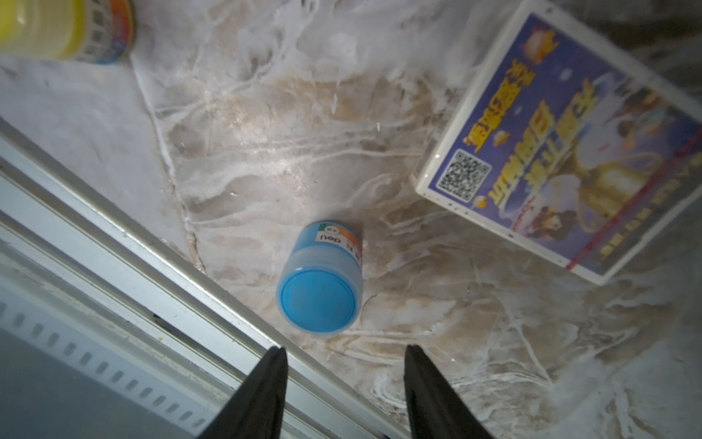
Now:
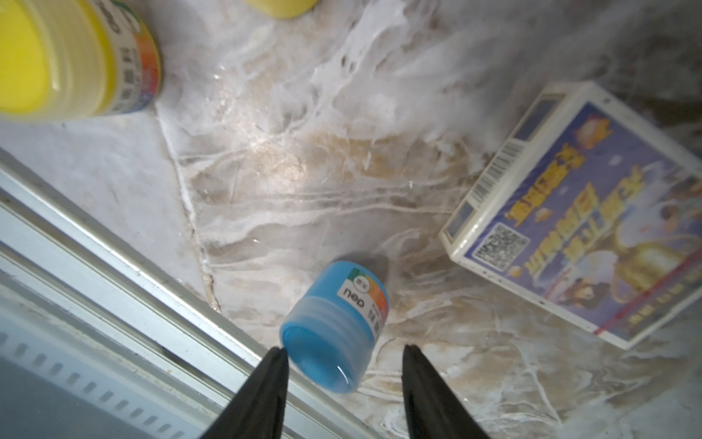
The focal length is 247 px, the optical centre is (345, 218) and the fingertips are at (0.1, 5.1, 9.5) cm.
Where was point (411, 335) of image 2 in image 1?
[392, 291]
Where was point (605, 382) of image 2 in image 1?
[592, 335]
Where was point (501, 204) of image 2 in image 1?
[459, 129]
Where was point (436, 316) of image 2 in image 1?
[415, 268]
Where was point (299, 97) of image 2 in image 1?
[264, 40]
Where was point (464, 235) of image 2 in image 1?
[427, 166]
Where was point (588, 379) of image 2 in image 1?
[574, 332]
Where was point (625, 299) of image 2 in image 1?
[593, 228]
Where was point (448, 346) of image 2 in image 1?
[430, 301]
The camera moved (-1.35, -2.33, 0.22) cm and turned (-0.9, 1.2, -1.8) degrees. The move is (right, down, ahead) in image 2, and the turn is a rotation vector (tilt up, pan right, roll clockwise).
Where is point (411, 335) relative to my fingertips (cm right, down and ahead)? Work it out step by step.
In image 1: (392, 291)
Lens distortion: small
Corrected for the turn = (392, 291) rotated by (0.9, -1.2, 1.8) degrees = (384, 288)
Disparity in y = 288 - 335 = -47 px
Pixels from centre = 288 - 218 = 70 px
Depth = (focal length × move down - pixels from centre × move ahead) / disparity = (247 × (-2.33) - 70 × 0.22) / (-47) = (-575.51 - 15.4) / (-47) = -590.91 / (-47) = 12.6 cm
Right of the camera ≈ 3.4 cm
Down from the camera ≈ 5.6 cm
From the fingertips = (right, down, depth) - fingertips = (3.4, 5.6, 12.6) - (0.1, 5.1, 9.5) = (3.3, 0.5, 3.1) cm
Between the fingers? no
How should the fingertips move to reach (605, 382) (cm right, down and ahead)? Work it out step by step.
In image 1: (592, 335)
Lens distortion: small
Corrected for the turn = (592, 335) rotated by (0.9, -1.2, 1.8) degrees = (577, 335)
Disparity in y = 335 - 382 = -47 px
Pixels from centre = 335 - 218 = 117 px
Depth = (focal length × move down - pixels from centre × move ahead) / disparity = (247 × (-2.33) - 117 × 0.22) / (-47) = (-575.51 - 25.74) / (-47) = -601.25 / (-47) = 12.8 cm
Right of the camera ≈ 13.5 cm
Down from the camera ≈ 8.0 cm
From the fingertips = (right, down, depth) - fingertips = (13.5, 8.0, 12.8) - (0.1, 5.1, 9.5) = (13.4, 2.9, 3.3) cm
Between the fingers? no
